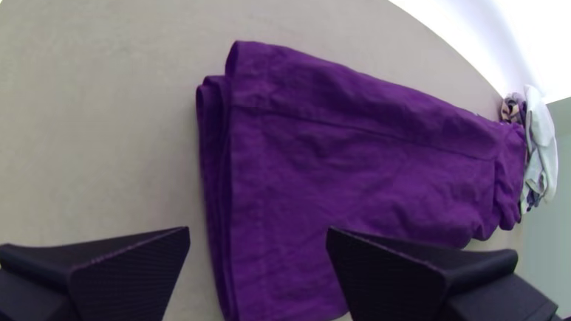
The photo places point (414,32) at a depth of 32 cm.
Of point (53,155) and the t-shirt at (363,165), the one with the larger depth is the t-shirt at (363,165).
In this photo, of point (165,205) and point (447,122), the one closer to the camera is point (165,205).
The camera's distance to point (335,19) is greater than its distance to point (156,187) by 10 cm.
